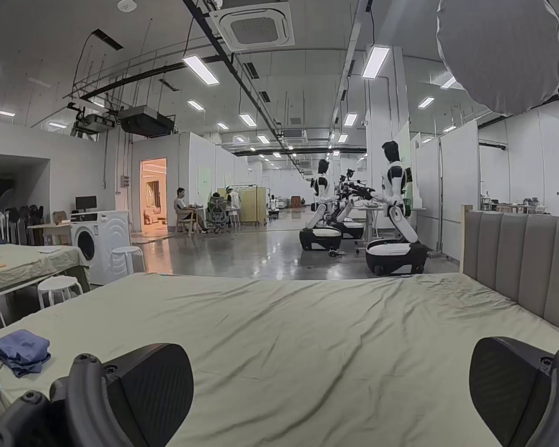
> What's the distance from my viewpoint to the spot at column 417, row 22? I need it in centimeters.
I'd say 400.6 cm.
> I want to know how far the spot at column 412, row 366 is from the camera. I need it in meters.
0.468 m or so.
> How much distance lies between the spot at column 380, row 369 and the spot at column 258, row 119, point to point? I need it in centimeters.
Somewhere around 902.5 cm.
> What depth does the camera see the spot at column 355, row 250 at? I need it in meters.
It's about 4.084 m away.
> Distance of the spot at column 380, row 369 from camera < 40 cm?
nope
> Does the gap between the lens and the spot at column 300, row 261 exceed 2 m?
yep
